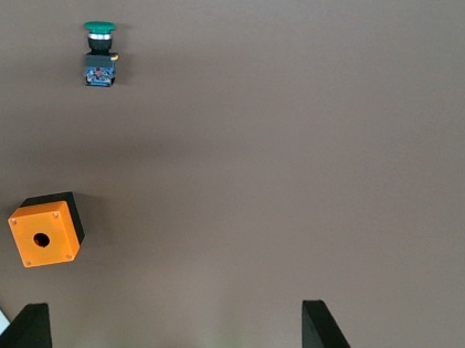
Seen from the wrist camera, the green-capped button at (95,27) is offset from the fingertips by 11.9 cm to the left.
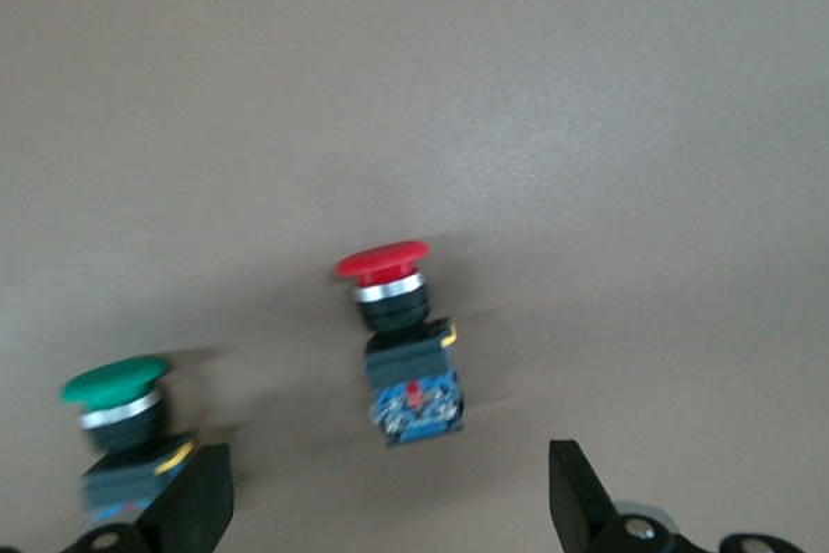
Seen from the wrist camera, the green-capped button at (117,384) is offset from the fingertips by 11.7 cm to the left.
